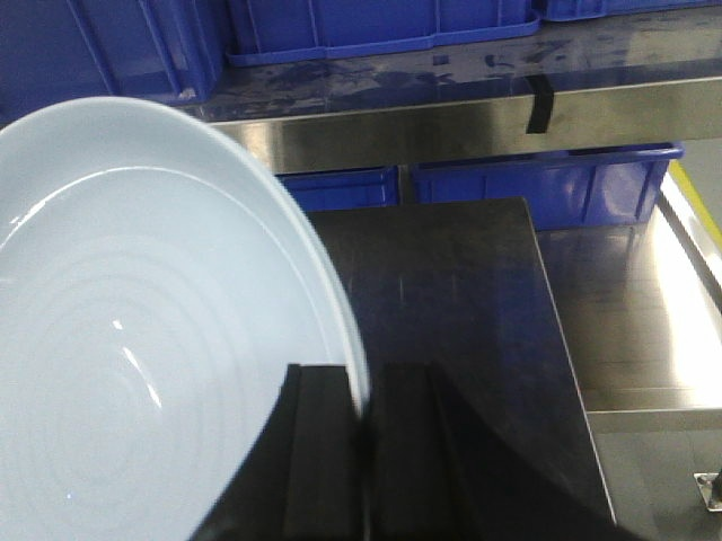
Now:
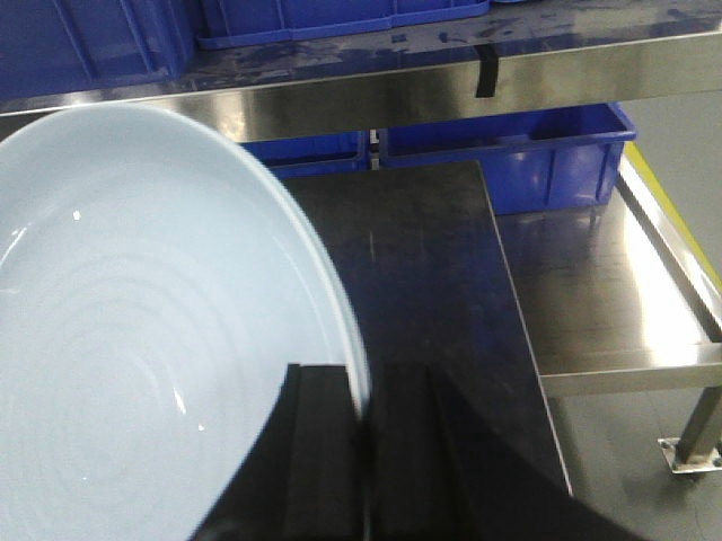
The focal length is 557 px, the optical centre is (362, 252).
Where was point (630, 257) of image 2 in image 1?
[671, 283]
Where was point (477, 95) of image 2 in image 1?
[528, 130]
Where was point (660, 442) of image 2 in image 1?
[696, 477]
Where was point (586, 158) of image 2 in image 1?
[627, 175]
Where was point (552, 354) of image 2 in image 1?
[589, 389]
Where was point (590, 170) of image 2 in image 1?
[631, 188]
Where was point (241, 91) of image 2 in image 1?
[273, 122]
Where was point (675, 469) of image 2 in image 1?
[711, 507]
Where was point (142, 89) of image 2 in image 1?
hidden
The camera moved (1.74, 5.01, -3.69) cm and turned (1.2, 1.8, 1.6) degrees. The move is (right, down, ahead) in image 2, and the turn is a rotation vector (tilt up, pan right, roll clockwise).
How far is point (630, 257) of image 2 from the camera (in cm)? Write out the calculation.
In image 1: (671, 283)
Lens distortion: small
Without the rotation = (671, 283) rotated by (-1.2, -1.8, -1.6) degrees = (650, 286)
Shift in y = 286 - 257 = 29 px
Pixels from centre = 286 - 252 = 34 px
Depth = (focal length * move down - pixels from centre * move ahead) / shift = (557 * 5.01 - 34 * (-3.69)) / 29 = (2790.57 - (-125.46)) / 29 = 2916.03 / 29 = 100.6 cm
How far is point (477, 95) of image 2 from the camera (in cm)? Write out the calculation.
In image 1: (528, 130)
Lens distortion: small
Without the rotation = (528, 130) rotated by (-1.2, -1.8, -1.6) degrees = (505, 139)
Shift in y = 139 - 95 = 44 px
Pixels from centre = 139 - 252 = -113 px
Depth = (focal length * move down - pixels from centre * move ahead) / shift = (557 * 5.01 - (-113) * (-3.69)) / 44 = (2790.57 - 416.97) / 44 = 2373.6 / 44 = 53.9 cm
